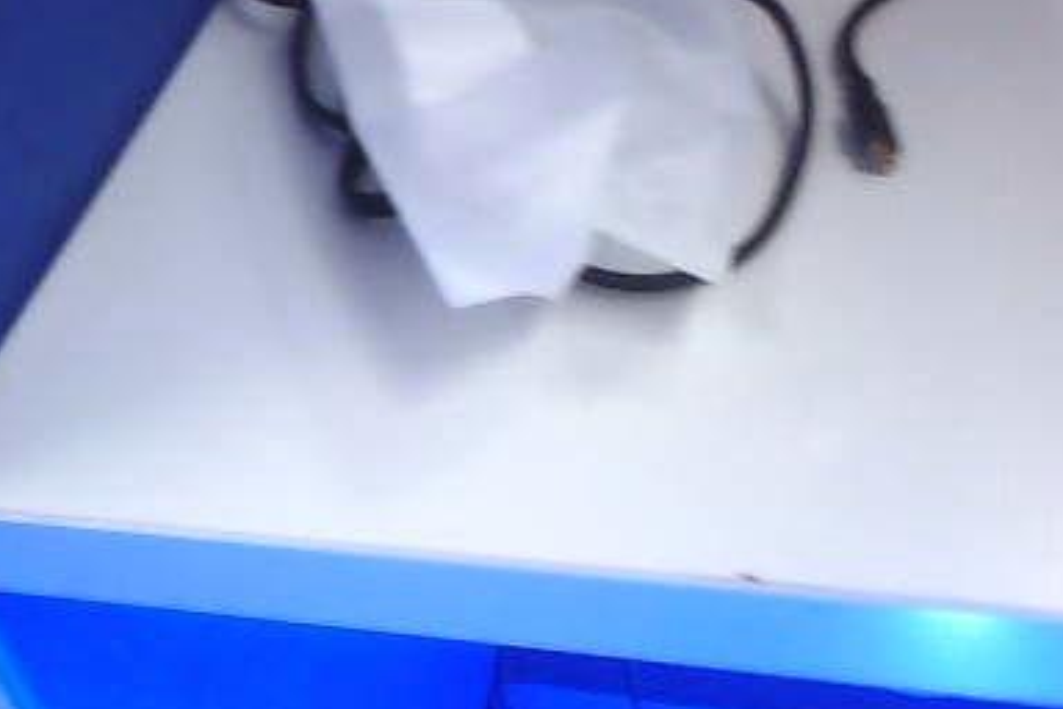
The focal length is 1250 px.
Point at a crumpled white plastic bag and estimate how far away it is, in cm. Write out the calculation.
Pixel: (516, 34)
Endpoints: (324, 58), (737, 16)
Apparent size = sqrt((737 - 324)^2 + (58 - 16)^2) = 415 px
Actual size: about 10.1 cm
Depth = focal length * actual size / apparent size = 1250 * 10.1 / 415 = 30.4 cm
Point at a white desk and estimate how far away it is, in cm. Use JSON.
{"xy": [978, 355], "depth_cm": 25.8}
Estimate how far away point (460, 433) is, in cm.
25.8
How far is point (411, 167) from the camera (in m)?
0.252
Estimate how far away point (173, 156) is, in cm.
33.8
